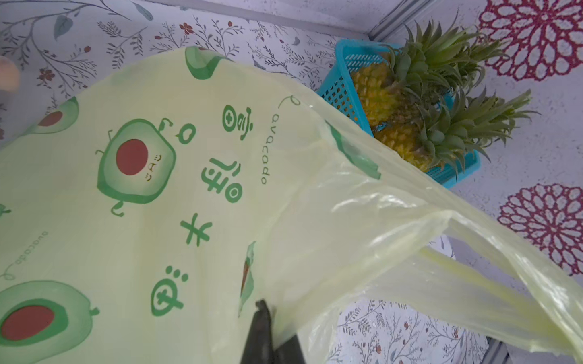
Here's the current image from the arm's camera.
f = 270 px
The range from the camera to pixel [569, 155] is 20.5 inches.
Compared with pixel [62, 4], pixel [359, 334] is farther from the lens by 5.1 inches.
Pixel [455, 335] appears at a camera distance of 21.4 inches.
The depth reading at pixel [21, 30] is 10.1 inches.
